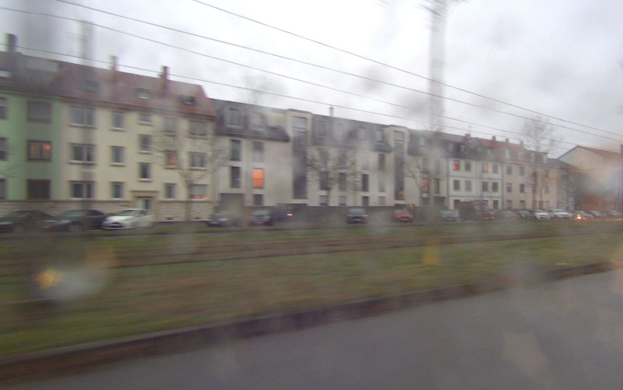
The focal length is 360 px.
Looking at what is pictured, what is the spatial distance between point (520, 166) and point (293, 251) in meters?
71.2

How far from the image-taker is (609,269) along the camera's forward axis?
8424 mm

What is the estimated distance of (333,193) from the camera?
45.5 metres

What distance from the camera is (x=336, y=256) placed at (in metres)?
8.80

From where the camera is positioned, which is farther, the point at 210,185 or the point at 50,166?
the point at 210,185

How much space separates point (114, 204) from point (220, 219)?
12.6 meters

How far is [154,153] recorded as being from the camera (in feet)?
112

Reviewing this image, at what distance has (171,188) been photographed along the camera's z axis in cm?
3532

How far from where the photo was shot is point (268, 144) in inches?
1603

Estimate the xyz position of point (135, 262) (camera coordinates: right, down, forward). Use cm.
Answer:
(-391, 143, 790)

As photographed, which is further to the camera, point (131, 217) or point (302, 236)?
point (131, 217)

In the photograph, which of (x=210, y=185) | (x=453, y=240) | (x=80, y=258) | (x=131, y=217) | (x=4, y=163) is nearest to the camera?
(x=80, y=258)

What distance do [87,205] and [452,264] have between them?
13412 millimetres

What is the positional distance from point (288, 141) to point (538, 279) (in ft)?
120

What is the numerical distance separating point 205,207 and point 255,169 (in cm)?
695

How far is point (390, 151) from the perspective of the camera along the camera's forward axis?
50690 millimetres

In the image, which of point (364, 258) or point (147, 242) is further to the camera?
point (147, 242)

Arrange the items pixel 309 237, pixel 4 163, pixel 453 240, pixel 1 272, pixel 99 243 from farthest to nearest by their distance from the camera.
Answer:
pixel 4 163 → pixel 309 237 → pixel 453 240 → pixel 99 243 → pixel 1 272

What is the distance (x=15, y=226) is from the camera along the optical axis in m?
20.7

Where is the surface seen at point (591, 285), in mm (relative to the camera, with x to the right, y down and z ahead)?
(5112, 1588, 6643)

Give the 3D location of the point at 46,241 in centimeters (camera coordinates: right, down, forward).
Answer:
(-931, 157, 1246)

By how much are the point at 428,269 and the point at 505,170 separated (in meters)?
66.9

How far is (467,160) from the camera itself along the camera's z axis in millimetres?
59799
